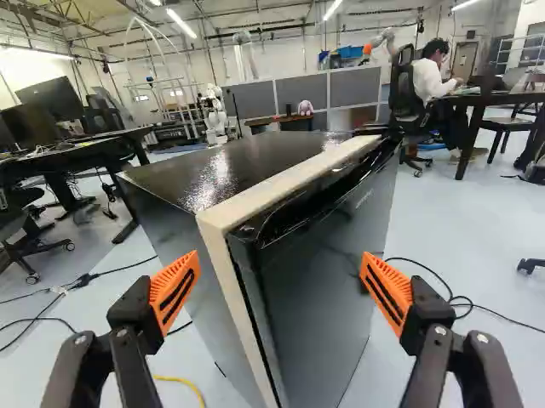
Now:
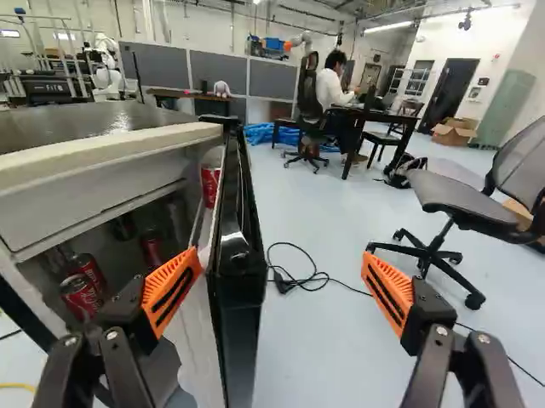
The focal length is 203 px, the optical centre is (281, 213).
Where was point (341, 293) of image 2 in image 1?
[495, 324]
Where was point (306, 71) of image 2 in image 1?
[399, 68]
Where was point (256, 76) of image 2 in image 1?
[337, 87]
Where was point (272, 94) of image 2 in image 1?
[355, 101]
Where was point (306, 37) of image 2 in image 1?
[388, 34]
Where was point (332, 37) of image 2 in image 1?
[411, 27]
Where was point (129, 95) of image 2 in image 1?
[231, 130]
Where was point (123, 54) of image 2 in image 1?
[225, 97]
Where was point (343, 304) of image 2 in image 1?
[502, 340]
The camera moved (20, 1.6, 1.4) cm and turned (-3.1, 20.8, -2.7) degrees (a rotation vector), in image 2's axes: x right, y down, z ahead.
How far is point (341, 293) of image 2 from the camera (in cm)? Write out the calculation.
In image 1: (495, 324)
Lens distortion: too large to triangulate
Depth by eye ≈ 108.2 cm
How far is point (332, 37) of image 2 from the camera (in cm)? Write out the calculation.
In image 1: (411, 27)
Lens distortion: too large to triangulate
Depth by eye ≈ 675.2 cm
